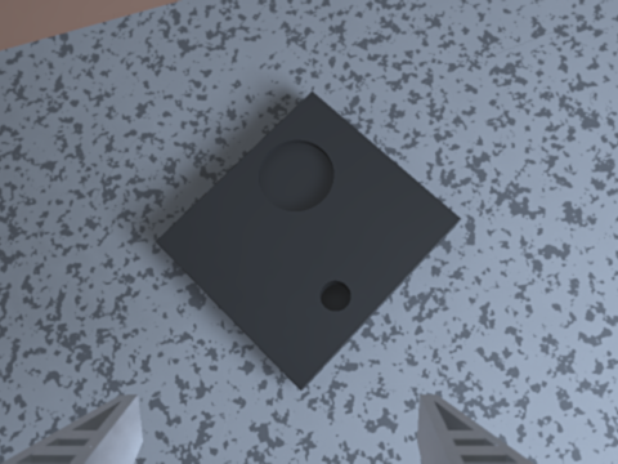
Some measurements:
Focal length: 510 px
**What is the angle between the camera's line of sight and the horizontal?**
About 76 deg.

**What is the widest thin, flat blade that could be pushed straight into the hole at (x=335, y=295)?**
About 1.2 centimeters.

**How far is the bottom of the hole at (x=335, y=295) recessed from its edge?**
About 1.2 centimeters.

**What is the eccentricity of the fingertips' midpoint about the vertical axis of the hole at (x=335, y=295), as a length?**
About 4.1 centimeters.

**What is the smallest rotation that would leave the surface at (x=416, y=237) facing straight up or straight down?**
About 0 deg.

